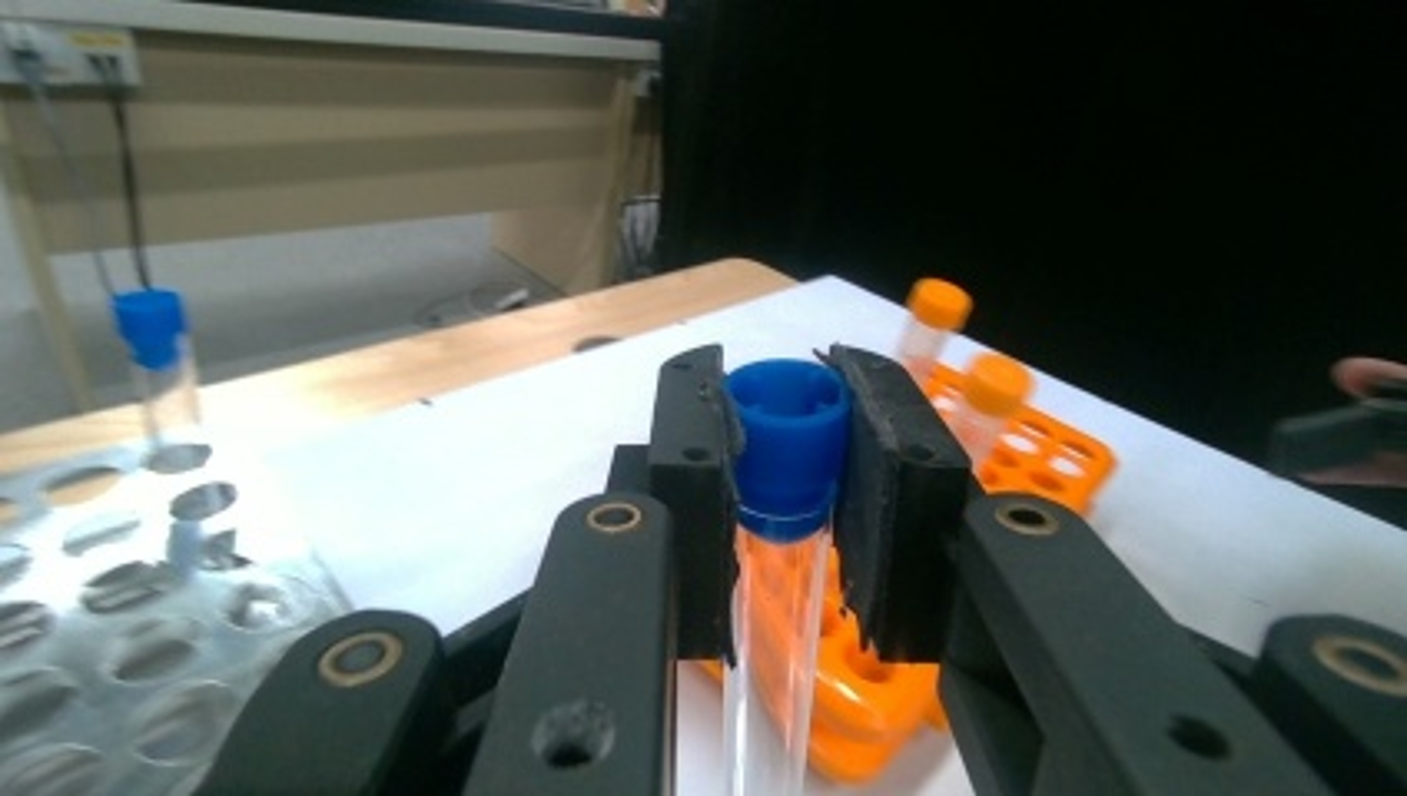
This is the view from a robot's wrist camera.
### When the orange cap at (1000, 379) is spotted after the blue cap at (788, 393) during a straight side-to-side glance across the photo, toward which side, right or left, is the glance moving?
Right.

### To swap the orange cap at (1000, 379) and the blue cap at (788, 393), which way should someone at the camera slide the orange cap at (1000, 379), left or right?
Left.

